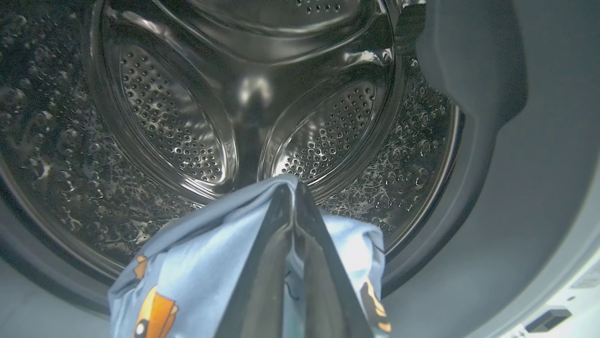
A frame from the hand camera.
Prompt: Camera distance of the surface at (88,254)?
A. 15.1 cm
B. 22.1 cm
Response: B.

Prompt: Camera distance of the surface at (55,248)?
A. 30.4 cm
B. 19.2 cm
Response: B.

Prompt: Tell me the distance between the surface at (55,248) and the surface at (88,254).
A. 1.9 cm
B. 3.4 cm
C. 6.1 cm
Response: B.

